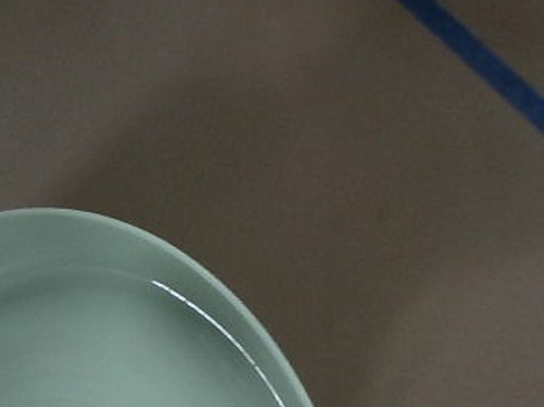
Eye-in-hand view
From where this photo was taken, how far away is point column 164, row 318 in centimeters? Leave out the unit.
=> 21.5
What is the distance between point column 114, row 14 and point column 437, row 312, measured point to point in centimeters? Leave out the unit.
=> 17.4
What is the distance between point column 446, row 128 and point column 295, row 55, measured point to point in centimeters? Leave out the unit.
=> 6.5
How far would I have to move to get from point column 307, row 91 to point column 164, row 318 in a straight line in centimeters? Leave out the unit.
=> 11.2
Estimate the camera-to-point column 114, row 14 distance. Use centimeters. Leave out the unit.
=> 30.0
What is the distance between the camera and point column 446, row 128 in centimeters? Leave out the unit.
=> 26.8
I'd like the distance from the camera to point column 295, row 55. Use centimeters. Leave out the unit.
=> 28.4
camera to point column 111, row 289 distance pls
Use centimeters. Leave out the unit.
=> 21.5
